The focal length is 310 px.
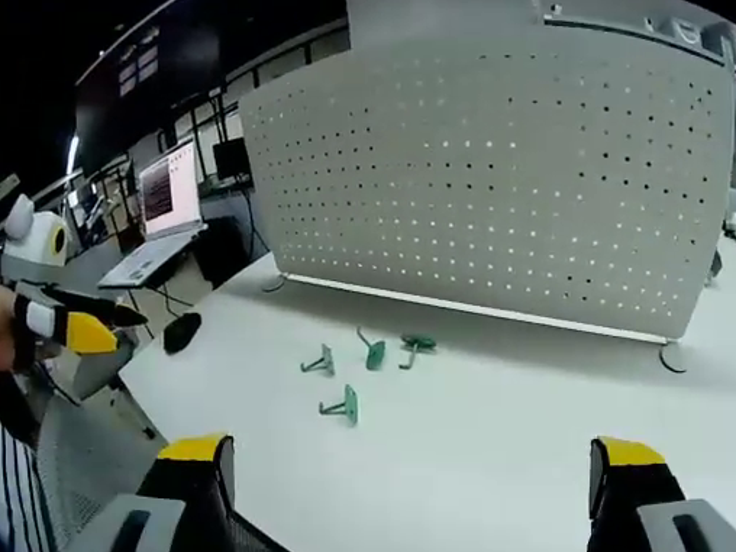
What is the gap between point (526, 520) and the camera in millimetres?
160

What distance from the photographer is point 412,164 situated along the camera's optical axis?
14.23 inches

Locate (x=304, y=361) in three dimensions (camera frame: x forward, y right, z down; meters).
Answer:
(0.389, -0.085, 0.111)

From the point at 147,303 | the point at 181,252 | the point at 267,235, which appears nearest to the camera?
the point at 267,235

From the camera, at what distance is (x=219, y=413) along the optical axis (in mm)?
327

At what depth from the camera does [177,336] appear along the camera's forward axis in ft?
1.533

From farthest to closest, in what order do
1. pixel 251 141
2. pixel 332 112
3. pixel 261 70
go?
pixel 261 70
pixel 251 141
pixel 332 112

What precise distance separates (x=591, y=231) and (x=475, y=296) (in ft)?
0.600

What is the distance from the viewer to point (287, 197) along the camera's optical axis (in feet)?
1.661

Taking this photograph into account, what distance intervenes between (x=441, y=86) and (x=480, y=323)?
30.8 centimetres

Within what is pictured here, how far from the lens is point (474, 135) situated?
30.3 cm

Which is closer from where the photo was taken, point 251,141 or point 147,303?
point 251,141

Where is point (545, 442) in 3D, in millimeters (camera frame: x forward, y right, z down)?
(219, 162, 155)

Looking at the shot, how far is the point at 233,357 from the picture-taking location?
0.423 m

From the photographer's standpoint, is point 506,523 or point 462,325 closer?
point 506,523

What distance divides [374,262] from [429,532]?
0.373 metres

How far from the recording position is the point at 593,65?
189mm

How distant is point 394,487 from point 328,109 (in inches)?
17.82

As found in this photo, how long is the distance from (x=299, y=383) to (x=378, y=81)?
385mm

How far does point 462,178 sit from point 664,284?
0.941 ft

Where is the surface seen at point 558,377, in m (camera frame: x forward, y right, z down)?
(0.280, 0.211, 0.112)

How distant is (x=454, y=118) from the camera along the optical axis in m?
0.304

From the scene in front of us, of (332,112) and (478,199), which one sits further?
(332,112)
